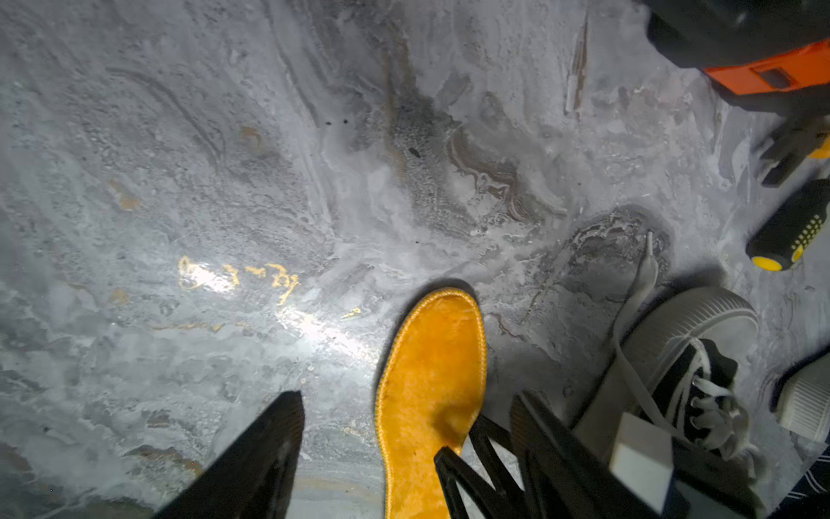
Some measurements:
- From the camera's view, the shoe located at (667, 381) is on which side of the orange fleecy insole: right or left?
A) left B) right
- B)
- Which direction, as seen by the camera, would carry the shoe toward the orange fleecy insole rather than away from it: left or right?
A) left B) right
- A)
